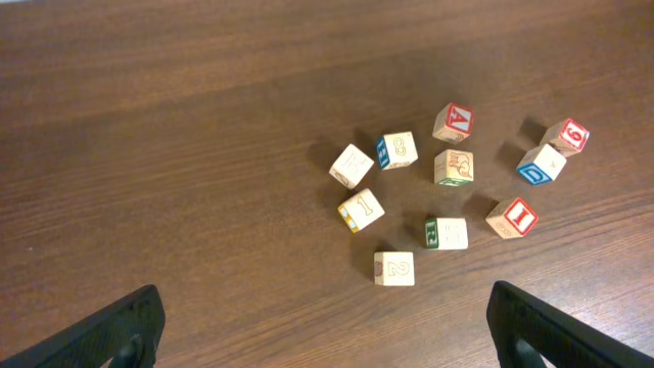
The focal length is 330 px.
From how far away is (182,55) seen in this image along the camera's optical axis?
0.364m

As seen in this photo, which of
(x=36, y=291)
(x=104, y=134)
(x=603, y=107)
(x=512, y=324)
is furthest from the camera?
(x=603, y=107)

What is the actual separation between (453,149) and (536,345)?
1.081 feet

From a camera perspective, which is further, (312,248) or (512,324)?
(312,248)

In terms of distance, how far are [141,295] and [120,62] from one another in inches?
14.03

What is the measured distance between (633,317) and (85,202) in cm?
58.4

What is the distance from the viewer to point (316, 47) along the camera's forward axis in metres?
0.392

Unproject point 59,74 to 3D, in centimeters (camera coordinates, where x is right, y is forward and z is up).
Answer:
(-27.8, 34.0, 11.5)

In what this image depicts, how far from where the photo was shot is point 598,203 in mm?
390

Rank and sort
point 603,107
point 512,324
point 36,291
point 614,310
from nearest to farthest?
point 512,324, point 36,291, point 614,310, point 603,107

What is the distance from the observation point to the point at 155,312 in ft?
0.304

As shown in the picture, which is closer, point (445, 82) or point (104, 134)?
point (104, 134)

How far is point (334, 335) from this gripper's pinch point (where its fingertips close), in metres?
0.246

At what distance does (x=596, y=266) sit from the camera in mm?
370

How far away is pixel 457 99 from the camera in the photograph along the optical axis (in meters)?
0.399

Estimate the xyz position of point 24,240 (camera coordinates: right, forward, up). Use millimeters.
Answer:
(-276, 298, -51)

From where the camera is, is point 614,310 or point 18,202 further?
point 614,310

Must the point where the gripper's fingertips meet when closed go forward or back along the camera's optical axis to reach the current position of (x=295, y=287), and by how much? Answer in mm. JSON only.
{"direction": "forward", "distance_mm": 225}

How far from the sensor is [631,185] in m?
0.402

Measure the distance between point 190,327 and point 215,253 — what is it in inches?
2.71

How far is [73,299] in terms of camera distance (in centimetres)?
29.2

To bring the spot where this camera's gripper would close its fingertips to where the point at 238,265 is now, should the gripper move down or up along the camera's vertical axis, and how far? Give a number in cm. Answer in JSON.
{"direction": "down", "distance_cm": 4.4}

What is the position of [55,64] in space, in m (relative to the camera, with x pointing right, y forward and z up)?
(-0.284, 0.342, 0.125)

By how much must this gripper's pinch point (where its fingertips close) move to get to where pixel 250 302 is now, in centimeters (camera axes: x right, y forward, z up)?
(-7.2, 21.7, -7.7)

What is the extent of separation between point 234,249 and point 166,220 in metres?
0.072

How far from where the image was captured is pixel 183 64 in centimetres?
36.2

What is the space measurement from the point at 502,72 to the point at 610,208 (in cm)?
20.8
